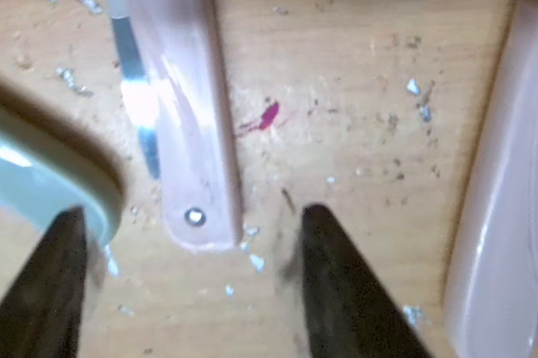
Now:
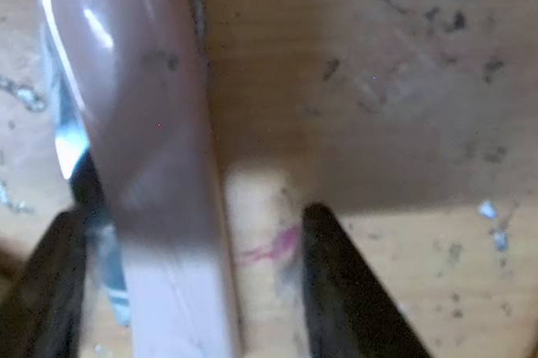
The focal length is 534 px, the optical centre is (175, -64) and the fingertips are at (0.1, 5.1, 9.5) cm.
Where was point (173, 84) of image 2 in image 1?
out of view
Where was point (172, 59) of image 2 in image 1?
out of view
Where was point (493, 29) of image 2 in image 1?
out of view
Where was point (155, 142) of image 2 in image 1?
[176, 22]
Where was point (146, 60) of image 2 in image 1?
out of view
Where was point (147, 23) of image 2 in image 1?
out of view
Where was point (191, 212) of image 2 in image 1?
[201, 78]
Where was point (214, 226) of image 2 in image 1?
[218, 93]
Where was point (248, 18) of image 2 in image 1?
out of view
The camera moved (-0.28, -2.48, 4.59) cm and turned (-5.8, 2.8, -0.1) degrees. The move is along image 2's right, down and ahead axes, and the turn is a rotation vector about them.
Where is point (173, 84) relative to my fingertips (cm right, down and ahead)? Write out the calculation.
Same point in image 1: out of view, so can't triangulate
Depth ≈ 8.2 cm
Right of the camera ≈ 0.0 cm
Down from the camera ≈ 2.1 cm
From the fingertips = (right, down, depth) - fingertips = (0.0, 2.1, 8.2) - (0.1, 5.1, 9.5) = (-0.1, -3.0, -1.3) cm
Between the fingers? no
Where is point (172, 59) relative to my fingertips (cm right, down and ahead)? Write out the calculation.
Same point in image 1: out of view, so can't triangulate
Depth ≈ 8.1 cm
Right of the camera ≈ 0.0 cm
Down from the camera ≈ 1.7 cm
From the fingertips = (right, down, depth) - fingertips = (0.0, 1.7, 8.1) - (0.1, 5.1, 9.5) = (-0.1, -3.4, -1.4) cm
Between the fingers? no
